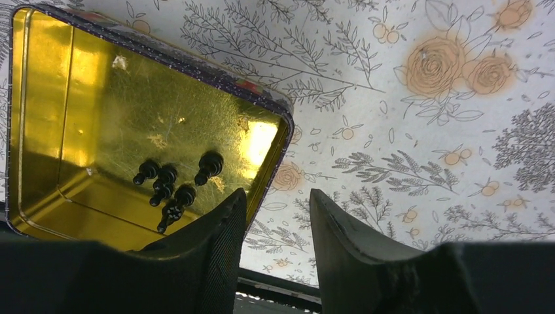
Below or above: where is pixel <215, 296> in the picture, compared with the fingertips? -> below
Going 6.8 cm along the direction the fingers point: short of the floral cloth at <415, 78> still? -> yes
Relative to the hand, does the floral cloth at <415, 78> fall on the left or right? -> right
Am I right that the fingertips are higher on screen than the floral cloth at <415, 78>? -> no
